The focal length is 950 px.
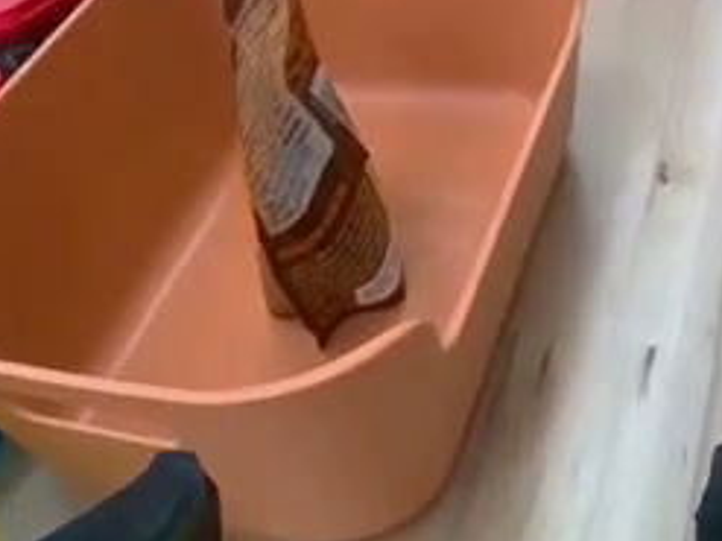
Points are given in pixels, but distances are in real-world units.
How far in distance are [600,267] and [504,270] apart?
0.206ft

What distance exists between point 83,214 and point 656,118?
201 millimetres

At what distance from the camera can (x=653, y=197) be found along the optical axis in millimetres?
313

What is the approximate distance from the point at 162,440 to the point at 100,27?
158 millimetres

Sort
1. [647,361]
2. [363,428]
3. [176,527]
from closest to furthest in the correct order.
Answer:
[176,527]
[363,428]
[647,361]

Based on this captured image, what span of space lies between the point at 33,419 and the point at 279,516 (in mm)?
62

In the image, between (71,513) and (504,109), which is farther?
(504,109)

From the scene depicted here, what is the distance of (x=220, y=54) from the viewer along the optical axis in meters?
0.361

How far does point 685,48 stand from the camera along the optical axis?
36.7 centimetres

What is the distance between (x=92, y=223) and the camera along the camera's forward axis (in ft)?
1.006

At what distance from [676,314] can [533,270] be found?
0.156 feet

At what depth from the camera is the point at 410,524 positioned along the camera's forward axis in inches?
9.71

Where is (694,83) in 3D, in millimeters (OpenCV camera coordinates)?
(122, -68, 351)

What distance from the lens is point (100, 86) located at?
309 millimetres

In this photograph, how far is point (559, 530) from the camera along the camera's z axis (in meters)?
0.236

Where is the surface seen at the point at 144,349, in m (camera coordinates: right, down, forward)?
(-0.072, 0.026, 0.314)

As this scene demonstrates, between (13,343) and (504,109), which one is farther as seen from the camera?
(504,109)

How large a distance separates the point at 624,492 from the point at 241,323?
13.6 centimetres

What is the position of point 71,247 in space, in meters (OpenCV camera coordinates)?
(-0.091, -0.007, 0.299)

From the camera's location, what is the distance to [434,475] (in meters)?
0.235

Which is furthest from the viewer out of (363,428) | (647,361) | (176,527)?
(647,361)

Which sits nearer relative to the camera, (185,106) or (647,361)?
(647,361)

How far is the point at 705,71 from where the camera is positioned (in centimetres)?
35.4
